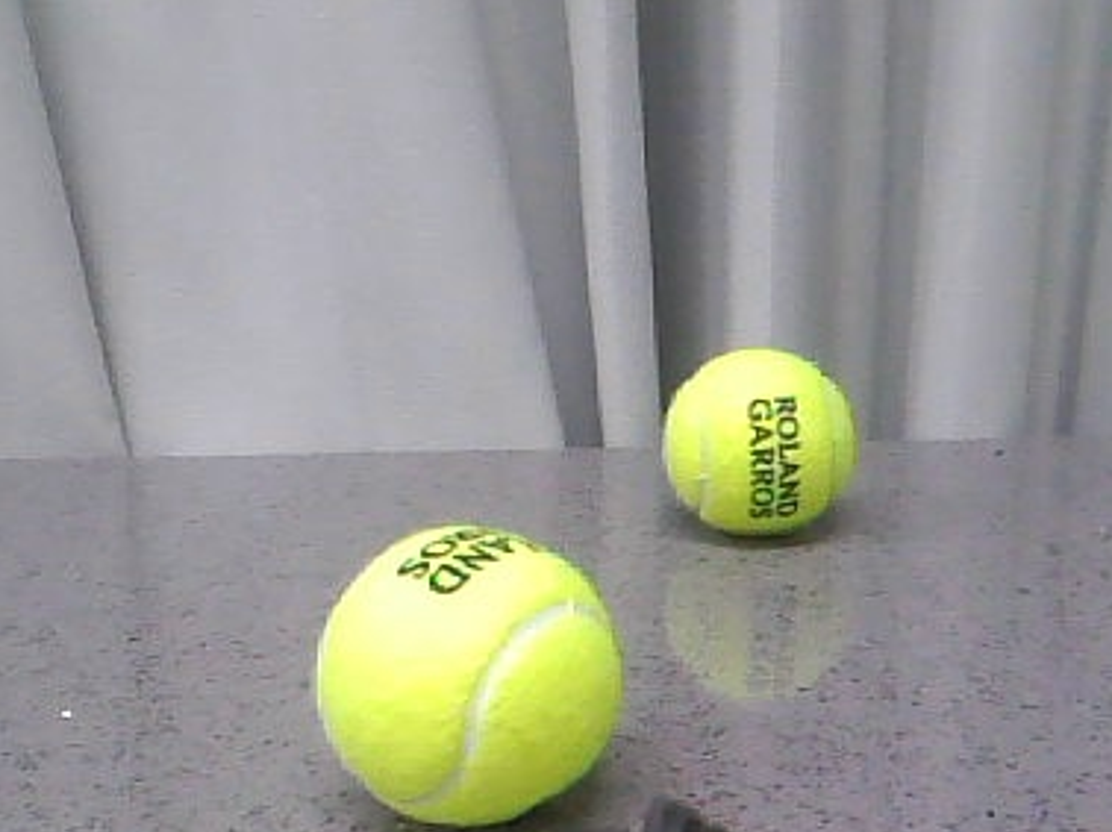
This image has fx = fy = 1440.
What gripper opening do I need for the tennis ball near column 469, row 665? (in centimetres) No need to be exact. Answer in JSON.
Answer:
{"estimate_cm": 7}
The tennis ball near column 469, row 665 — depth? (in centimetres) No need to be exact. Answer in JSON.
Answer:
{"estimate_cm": 30}
